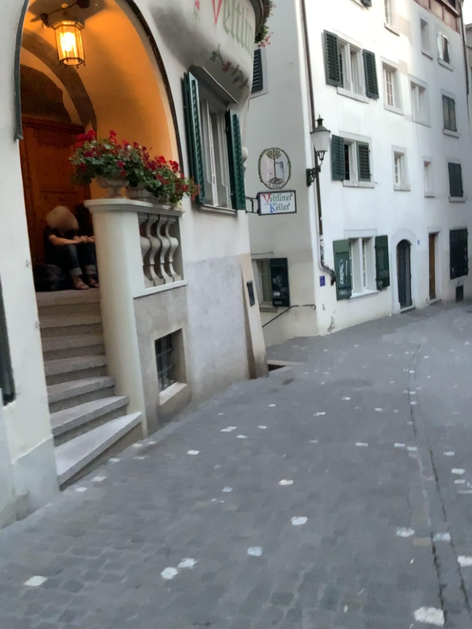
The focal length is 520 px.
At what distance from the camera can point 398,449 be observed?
4504mm

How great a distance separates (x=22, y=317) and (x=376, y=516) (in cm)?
254

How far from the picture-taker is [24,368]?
3350 mm

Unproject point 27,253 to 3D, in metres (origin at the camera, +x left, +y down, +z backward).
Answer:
(1.37, -0.36, -3.45)

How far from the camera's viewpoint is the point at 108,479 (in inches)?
154

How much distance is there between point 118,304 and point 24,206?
1.32m

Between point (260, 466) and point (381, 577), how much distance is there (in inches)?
67.5

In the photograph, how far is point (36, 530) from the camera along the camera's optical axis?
3014 mm

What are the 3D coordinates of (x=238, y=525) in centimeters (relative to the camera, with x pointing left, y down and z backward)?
(-2, 128, -308)

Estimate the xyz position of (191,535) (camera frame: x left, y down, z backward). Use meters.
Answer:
(0.24, 1.28, -2.94)

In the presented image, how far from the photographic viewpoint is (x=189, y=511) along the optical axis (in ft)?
10.8

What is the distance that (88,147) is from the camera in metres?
4.72

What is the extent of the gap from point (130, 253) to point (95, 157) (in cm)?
90

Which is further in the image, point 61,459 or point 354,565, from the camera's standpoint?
point 61,459

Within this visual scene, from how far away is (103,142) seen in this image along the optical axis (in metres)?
4.76

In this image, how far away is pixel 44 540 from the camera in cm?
289

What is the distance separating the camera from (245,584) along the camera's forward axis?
243 cm

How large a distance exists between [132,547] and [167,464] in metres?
1.41

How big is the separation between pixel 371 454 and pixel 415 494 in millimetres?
865
